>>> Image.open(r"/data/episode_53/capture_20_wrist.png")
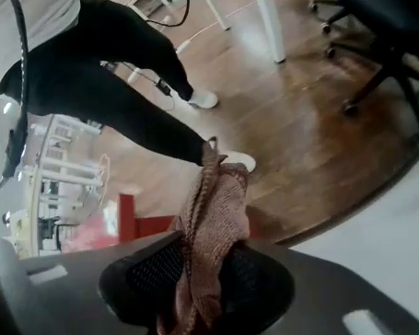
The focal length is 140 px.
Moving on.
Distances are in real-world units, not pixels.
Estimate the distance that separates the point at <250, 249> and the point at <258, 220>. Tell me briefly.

Just about 28.1 in.

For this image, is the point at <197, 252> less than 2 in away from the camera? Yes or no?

No

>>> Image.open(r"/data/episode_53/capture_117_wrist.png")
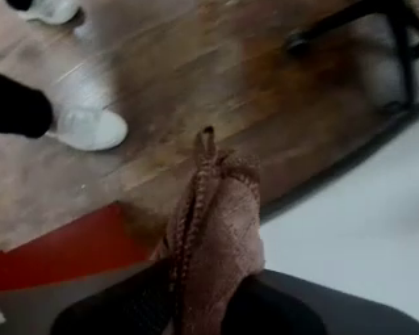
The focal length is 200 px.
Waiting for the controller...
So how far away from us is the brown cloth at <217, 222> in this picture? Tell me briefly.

That's 3.6 in.

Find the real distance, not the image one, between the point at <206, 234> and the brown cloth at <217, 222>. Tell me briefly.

It comes to 0.3 in.

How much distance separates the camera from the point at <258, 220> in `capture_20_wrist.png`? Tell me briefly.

Roughly 27.6 in from the viewpoint.

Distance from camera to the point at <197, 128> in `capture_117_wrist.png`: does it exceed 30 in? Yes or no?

No

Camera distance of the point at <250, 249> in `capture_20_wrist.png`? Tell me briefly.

Maybe 2.8 in.

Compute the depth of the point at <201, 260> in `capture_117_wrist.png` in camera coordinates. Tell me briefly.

About 3.4 in.

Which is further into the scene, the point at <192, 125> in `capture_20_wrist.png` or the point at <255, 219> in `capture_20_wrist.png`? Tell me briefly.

The more distant is the point at <192, 125> in `capture_20_wrist.png`.

